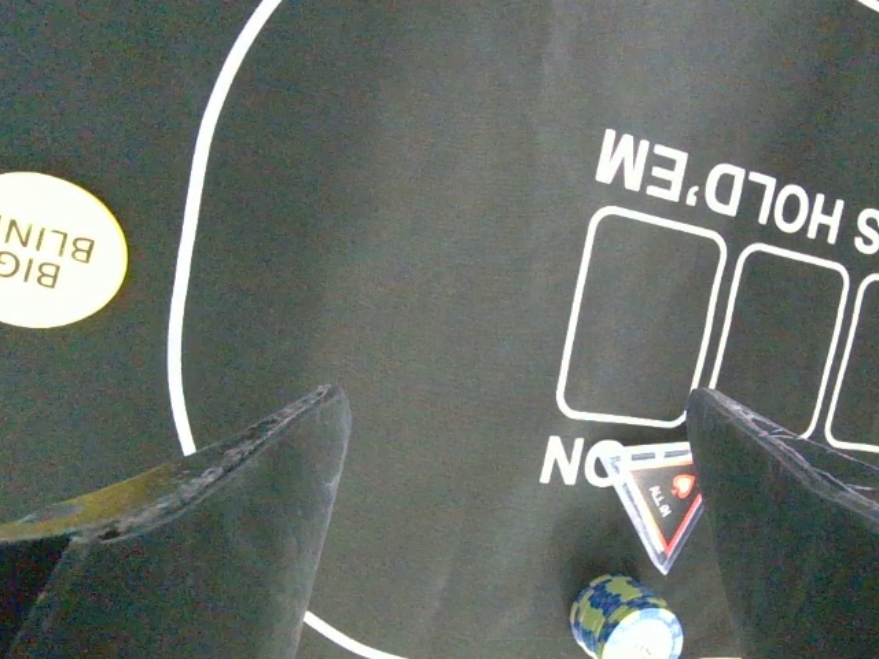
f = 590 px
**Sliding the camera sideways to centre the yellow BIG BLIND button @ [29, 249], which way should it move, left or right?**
Left.

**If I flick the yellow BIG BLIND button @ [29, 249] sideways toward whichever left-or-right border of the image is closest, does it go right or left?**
Left.

